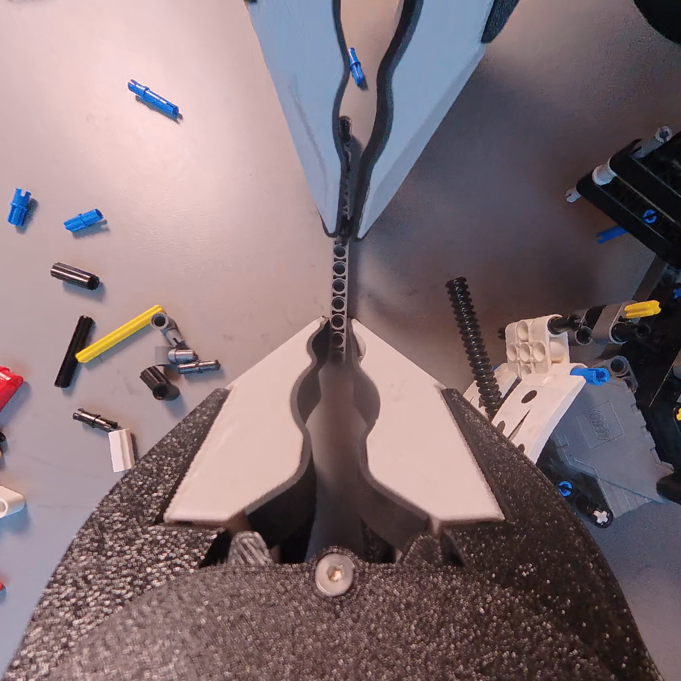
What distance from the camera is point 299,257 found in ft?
0.526

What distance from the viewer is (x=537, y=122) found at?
180 mm

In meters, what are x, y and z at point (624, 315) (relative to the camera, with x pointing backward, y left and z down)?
(-0.111, -0.094, -0.007)

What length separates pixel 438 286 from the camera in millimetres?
161

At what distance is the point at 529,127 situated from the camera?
180 millimetres

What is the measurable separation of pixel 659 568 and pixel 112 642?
0.669 feet

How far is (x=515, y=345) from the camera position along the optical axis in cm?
12.7

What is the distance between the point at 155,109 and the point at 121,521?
0.615 ft

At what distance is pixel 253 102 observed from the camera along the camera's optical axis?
17.5 cm

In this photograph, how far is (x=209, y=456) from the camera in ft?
0.246

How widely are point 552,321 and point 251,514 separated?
0.105 m

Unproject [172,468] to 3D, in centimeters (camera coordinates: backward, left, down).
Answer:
(-7.2, 3.6, 2.8)

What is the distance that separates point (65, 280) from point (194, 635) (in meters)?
0.162

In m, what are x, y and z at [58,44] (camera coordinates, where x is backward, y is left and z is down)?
(-0.175, 0.136, -0.142)

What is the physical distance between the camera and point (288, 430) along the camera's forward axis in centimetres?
8.2

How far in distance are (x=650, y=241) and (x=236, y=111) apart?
0.626 feet

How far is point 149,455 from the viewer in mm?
76

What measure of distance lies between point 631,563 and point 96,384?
0.244 m
